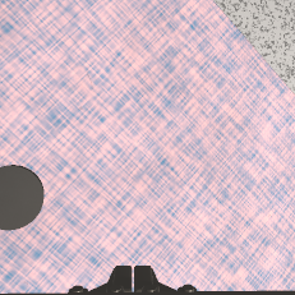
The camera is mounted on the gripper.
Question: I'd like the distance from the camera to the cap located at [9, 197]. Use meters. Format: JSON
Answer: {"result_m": 0.205}

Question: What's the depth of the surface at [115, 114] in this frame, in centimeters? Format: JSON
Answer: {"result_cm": 23.6}

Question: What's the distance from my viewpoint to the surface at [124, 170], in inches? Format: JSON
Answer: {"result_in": 9.3}

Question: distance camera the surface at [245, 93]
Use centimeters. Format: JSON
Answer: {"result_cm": 26.3}

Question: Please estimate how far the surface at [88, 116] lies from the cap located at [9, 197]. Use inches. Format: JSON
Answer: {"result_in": 2.8}

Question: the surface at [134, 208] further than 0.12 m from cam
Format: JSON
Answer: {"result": true}

